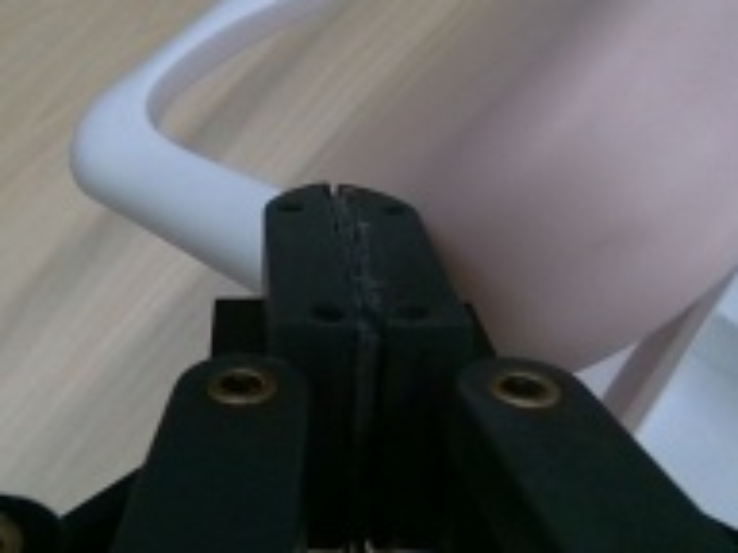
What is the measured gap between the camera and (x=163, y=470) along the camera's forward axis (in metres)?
0.06

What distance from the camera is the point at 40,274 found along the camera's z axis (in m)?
0.37

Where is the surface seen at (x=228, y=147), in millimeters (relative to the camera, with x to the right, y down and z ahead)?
(-70, -64, 407)

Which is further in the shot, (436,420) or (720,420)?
(720,420)

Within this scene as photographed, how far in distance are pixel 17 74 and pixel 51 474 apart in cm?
21.1

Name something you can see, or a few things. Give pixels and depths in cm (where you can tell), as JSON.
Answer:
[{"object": "pink shell", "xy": [674, 101], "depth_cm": 10.5}, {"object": "handle", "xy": [140, 155]}]

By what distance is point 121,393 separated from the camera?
0.35 metres

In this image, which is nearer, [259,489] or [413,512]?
[259,489]

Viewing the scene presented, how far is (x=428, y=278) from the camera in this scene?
3.54 inches

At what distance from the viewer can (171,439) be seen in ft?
0.21

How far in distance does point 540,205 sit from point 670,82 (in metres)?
0.02

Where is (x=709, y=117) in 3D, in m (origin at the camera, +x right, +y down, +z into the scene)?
(0.041, -0.020, 0.106)

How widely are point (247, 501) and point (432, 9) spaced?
16.96 inches

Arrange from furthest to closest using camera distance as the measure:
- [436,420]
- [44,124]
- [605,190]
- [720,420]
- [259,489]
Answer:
1. [44,124]
2. [720,420]
3. [605,190]
4. [436,420]
5. [259,489]

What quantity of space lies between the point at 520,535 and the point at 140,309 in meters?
0.32

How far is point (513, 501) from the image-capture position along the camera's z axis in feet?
0.21

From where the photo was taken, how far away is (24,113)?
15.91 inches

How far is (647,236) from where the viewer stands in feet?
0.34
